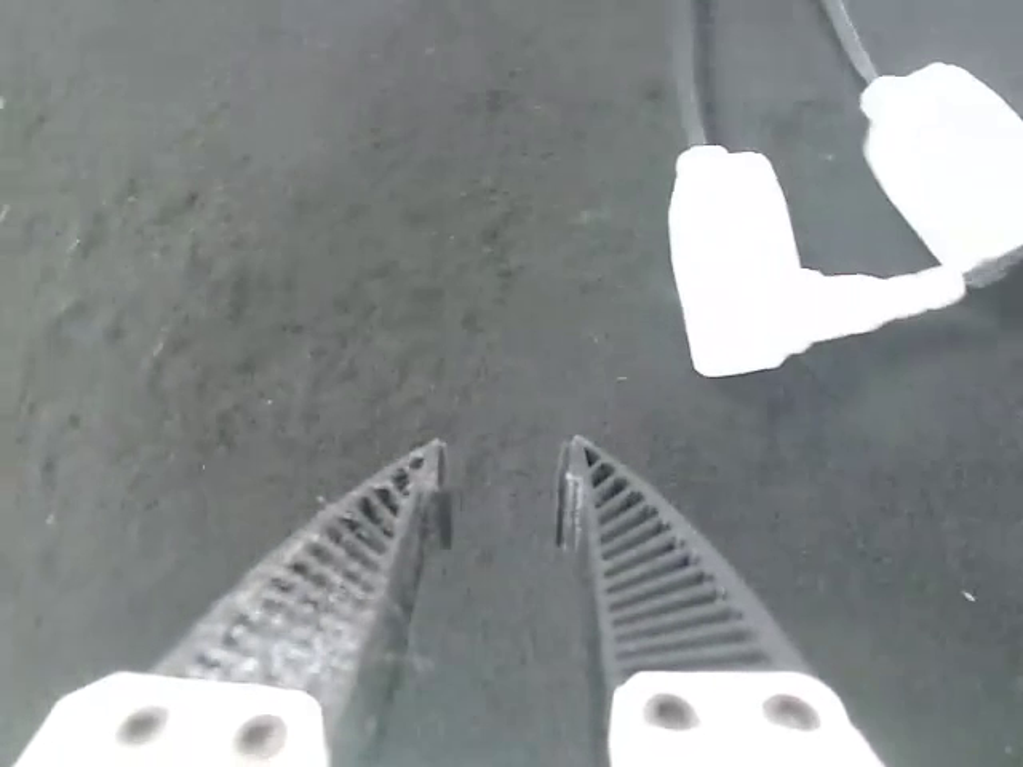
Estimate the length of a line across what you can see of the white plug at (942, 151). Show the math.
Real span ≈ 4.8 cm
Endpoints: (942, 64), (942, 262)
Span in pixels = 262 - 64 = 198 px
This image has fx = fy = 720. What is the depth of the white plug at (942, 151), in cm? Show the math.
Distance from the camera = focal length * real span / span in pixels = 720 * 4.8 / 198 = 17.5 cm
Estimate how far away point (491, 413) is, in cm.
19.2
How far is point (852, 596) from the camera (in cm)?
16.9
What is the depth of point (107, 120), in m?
0.234
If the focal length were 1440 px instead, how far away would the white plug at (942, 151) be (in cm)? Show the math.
Distance from the camera = focal length * real span / span in pixels = 1440 * 4.8 / 198 = 34.9 cm
